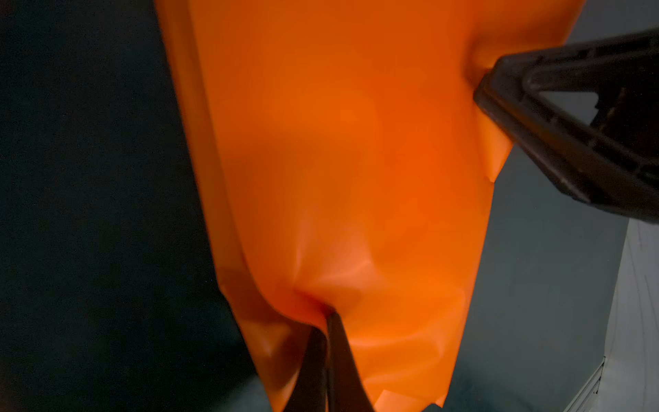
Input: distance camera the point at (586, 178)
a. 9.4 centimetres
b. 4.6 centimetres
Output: a. 9.4 centimetres
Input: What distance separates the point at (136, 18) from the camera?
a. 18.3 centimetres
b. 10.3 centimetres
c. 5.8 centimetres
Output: c. 5.8 centimetres
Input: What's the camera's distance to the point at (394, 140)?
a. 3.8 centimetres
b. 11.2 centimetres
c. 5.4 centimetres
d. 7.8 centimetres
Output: d. 7.8 centimetres
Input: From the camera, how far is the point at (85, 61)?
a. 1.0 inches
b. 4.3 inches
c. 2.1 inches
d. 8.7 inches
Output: c. 2.1 inches
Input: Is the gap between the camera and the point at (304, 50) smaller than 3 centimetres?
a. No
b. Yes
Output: a. No
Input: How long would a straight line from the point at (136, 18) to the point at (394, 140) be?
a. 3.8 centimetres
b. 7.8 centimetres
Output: b. 7.8 centimetres
